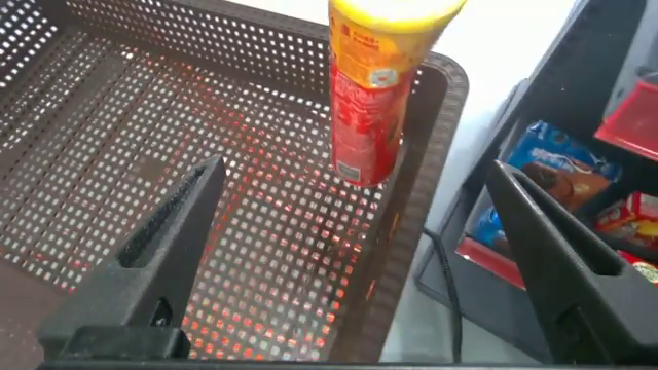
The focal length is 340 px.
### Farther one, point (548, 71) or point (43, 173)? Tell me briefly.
Point (548, 71) is further.

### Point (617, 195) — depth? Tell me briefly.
I'd estimate 53.0 cm.

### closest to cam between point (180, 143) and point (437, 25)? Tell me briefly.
That's point (437, 25).

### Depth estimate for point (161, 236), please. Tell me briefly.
About 9.0 cm.

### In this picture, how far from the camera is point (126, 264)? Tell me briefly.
8.1 cm, roughly.

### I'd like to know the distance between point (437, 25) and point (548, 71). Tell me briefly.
Roughly 54.4 cm.

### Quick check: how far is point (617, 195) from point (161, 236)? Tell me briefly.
Best guess: 65.6 cm.

